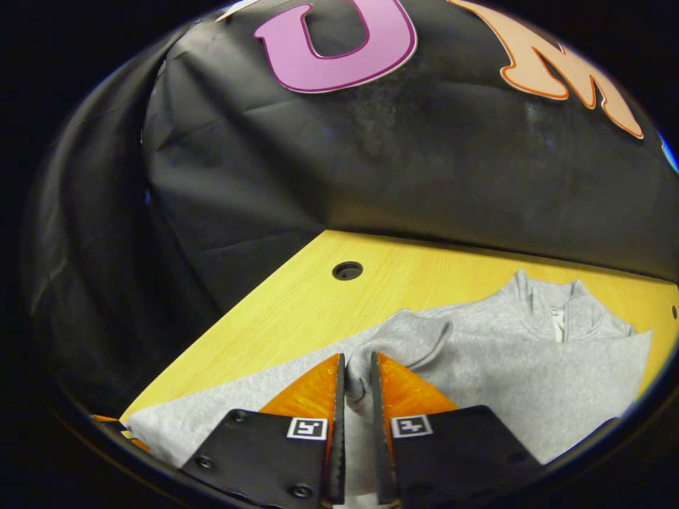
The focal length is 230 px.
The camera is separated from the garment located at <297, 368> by 0.220 m.
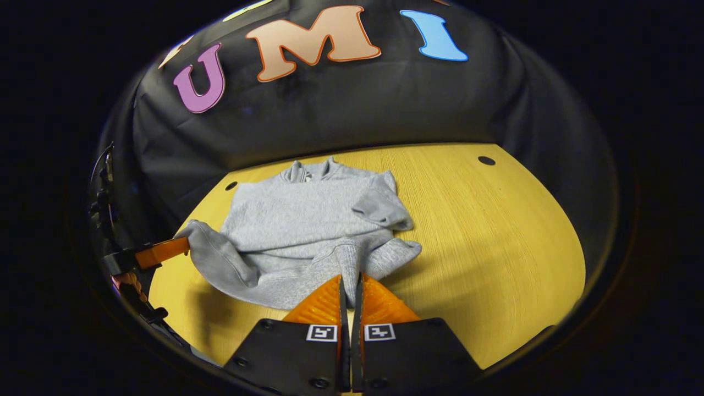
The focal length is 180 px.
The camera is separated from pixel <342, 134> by 0.493 m.
